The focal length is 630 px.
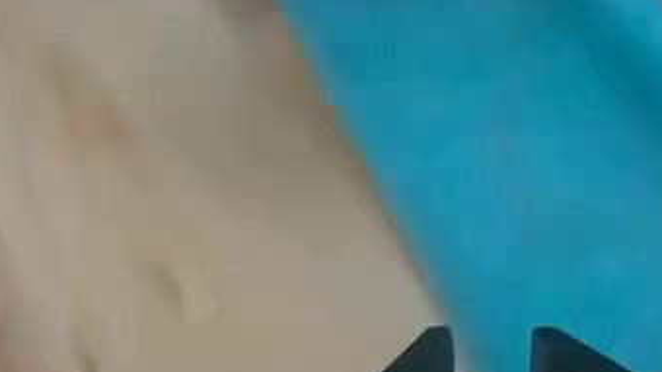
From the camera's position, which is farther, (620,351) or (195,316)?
(195,316)

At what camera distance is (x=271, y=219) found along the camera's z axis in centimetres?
18.2

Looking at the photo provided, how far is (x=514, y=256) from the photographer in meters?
0.152

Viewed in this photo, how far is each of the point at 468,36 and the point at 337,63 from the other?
0.040 metres

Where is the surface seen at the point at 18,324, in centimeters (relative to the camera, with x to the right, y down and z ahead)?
(-8.4, 3.8, 18.3)

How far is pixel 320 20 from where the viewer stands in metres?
0.208

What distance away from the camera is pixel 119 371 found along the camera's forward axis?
0.169m

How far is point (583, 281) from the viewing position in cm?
14.3

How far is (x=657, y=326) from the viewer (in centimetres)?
13.3

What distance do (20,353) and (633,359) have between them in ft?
0.514

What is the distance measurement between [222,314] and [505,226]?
3.04 inches

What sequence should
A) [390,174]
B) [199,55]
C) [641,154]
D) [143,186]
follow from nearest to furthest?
[641,154] → [390,174] → [143,186] → [199,55]

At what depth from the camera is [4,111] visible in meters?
0.225

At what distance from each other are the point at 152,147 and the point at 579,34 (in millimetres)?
132

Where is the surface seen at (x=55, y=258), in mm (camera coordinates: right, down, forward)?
(-77, 21, 191)

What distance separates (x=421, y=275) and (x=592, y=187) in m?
0.050

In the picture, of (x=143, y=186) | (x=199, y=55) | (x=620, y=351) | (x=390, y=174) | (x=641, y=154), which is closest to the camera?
(x=620, y=351)

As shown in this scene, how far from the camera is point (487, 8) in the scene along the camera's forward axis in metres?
0.192

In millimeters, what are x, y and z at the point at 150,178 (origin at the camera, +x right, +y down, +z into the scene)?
(-52, -2, 198)

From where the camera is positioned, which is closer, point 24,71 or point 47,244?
point 47,244

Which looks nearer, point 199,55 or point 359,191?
point 359,191

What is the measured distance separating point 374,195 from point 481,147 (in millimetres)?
32

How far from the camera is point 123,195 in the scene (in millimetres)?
197
